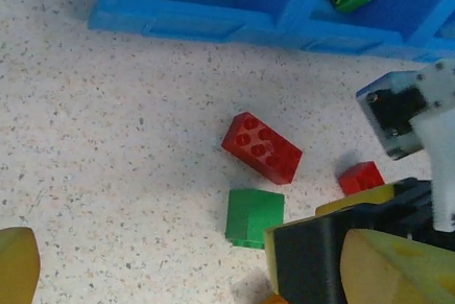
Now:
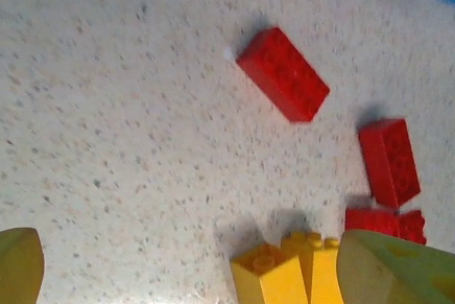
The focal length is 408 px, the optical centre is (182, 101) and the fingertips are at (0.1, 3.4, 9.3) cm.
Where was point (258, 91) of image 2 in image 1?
[244, 165]
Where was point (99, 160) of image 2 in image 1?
[127, 246]
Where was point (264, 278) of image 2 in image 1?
out of view
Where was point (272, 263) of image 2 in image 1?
out of view
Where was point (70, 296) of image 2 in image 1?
out of view
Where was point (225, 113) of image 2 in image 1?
[221, 188]
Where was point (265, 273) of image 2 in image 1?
out of view
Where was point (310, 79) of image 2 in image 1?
[283, 147]
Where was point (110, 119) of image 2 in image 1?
[130, 212]
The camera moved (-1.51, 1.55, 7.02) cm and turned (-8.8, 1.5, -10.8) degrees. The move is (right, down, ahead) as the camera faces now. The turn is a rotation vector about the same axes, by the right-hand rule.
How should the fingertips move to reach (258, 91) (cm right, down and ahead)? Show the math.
Match in image 1: (244, 165)
Lens distortion: small
With the camera's turn undone = (244, 165) rotated by (8.8, -1.5, 10.8) degrees = (225, 111)
Shift in x = 225 - 258 = -33 px
Pixels from centre = 225 - 182 = 43 px
Depth = (focal length * move right - pixels from centre * move ahead) / shift = (408 * (-1.51) - 43 * 7.02) / (-33) = (-616.08 - 301.86) / (-33) = -917.94 / (-33) = 27.8 cm
Right of the camera = (x - centre x) * depth / focal length = (258 - 182) * 27.8 / 408 = 5.2 cm
Down from the camera = (y - centre y) * depth / focal length = (91 - 101) * 27.8 / 408 = -0.7 cm
Offset = (right, down, depth) - fingertips = (5.2, -0.7, 27.8) - (0.1, 3.4, 9.3) = (5.1, -4.1, 18.5) cm
Between the fingers? no
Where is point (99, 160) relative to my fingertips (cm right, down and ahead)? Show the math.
Match in image 1: (127, 246)
Lens distortion: small
With the camera's turn undone = (127, 246) rotated by (8.8, -1.5, 10.8) degrees = (99, 166)
Shift in y = 166 - 160 = 6 px, too small to triangulate
Estimated depth ≈ 22.8 cm
Right of the camera = (x - centre x) * depth / focal length = (99 - 182) * 22.8 / 408 = -4.6 cm
Down from the camera = (y - centre y) * depth / focal length = (160 - 101) * 22.8 / 408 = 3.3 cm
Offset = (right, down, depth) - fingertips = (-4.6, 3.3, 22.8) - (0.1, 3.4, 9.3) = (-4.7, -0.1, 13.5) cm
Between the fingers? no
